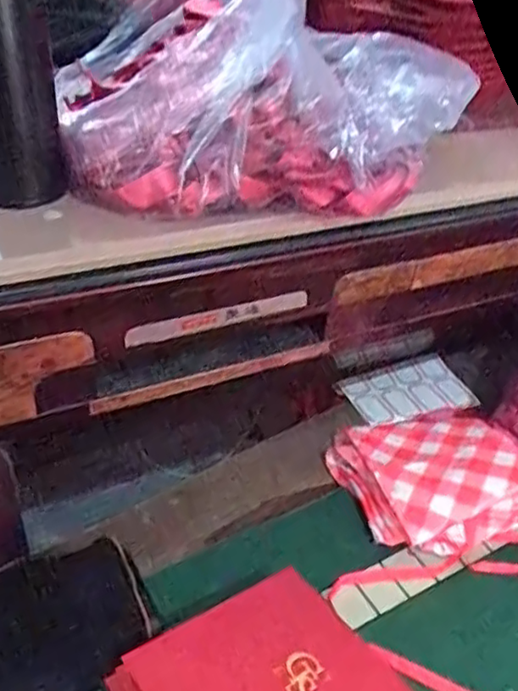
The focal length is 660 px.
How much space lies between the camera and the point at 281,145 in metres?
0.449

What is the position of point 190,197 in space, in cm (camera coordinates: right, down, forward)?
(-4.7, -10.1, 45.0)

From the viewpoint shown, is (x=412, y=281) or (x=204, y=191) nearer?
(x=204, y=191)

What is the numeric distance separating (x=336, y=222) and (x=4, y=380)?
0.255 meters

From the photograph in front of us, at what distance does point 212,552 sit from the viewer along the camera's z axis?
57.1 cm

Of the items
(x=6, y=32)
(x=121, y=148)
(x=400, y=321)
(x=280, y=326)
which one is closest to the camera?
(x=6, y=32)

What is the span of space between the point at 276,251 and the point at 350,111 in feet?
0.353

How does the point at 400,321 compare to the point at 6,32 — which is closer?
the point at 6,32

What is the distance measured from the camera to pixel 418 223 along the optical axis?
1.718 feet

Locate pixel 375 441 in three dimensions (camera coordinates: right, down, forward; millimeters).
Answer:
(109, 90, 623)

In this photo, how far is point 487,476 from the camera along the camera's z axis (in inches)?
22.09

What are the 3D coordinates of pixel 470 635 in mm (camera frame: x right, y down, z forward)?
(161, 221, 504)

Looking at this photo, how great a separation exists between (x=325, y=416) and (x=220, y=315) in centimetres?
22.8

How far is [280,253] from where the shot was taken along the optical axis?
482 mm

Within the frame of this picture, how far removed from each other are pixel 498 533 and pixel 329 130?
0.362 m

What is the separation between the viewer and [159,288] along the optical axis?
453 millimetres

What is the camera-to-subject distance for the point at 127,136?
439mm

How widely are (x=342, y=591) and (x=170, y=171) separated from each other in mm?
346

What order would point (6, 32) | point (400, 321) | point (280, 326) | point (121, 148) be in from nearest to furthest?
point (6, 32) → point (121, 148) → point (280, 326) → point (400, 321)

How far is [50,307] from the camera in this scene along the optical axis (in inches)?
16.57

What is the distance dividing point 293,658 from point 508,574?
0.224 metres

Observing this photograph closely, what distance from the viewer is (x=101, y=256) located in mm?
427

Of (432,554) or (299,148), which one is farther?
(432,554)
